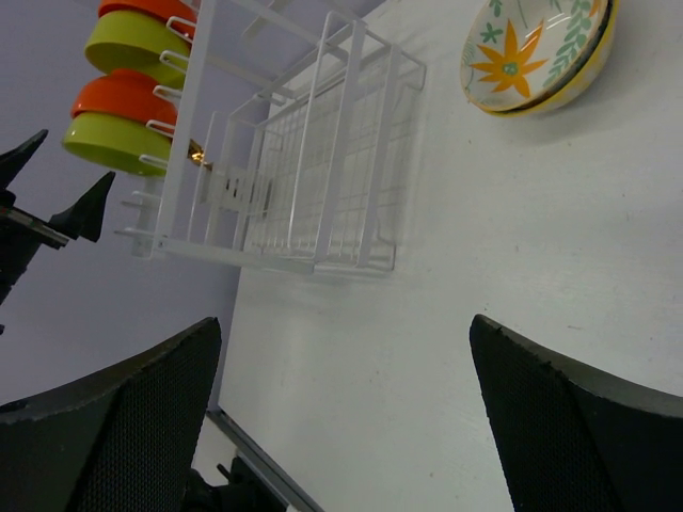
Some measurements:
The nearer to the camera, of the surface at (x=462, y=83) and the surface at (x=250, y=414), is the surface at (x=462, y=83).
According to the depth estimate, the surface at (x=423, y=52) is 20.1 inches from the camera.
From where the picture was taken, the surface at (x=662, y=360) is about 10.3 inches away.
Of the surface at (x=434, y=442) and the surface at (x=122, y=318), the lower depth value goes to the surface at (x=434, y=442).
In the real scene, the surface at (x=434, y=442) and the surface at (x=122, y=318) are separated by 25.9 inches, point to point.
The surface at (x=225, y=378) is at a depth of 33.4 inches.
